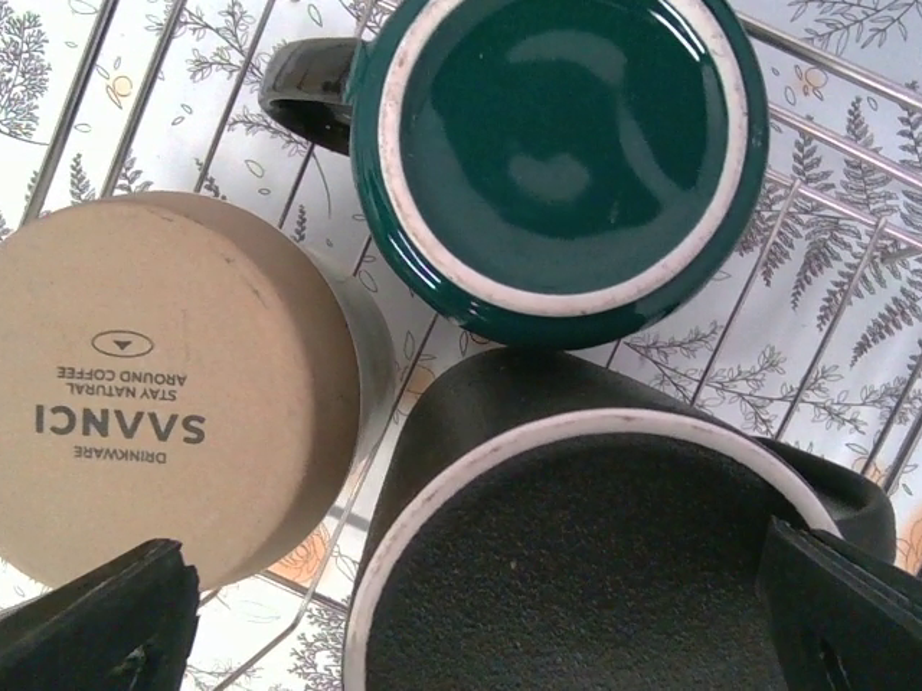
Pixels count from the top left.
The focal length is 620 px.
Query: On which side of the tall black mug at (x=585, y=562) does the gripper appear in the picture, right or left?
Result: left
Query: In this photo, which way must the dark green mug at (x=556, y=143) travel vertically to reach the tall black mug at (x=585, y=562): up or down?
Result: down
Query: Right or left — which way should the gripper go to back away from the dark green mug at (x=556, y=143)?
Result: left
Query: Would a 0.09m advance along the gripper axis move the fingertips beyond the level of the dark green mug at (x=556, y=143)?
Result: Yes.
